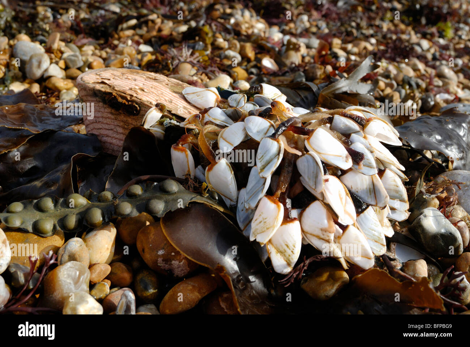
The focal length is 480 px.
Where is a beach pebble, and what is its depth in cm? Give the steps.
Pixel: (162, 252)
Edge pixels: (139, 231), (186, 274)
Apparent size = √((186 − 139)² + (274 − 231)²) = 64 px
Real size ≈ 3.9 cm
Depth = focal length × real size ÷ apparent size = 480 × 3.9 ÷ 64 = 29.2 cm
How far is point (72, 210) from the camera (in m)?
0.288
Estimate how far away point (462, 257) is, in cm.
31.0
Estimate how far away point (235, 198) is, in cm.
29.3
